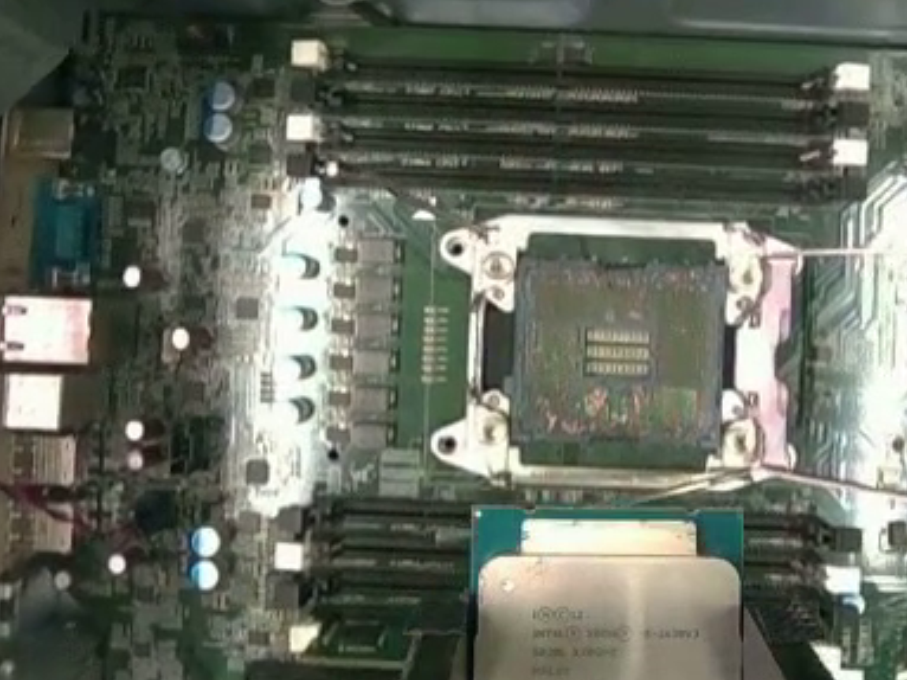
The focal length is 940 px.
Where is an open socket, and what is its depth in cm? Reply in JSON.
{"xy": [619, 351], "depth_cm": 26.5}
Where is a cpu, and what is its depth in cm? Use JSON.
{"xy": [607, 676], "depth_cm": 14.6}
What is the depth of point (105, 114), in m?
0.27
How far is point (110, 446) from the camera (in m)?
0.26
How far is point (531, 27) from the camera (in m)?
0.27
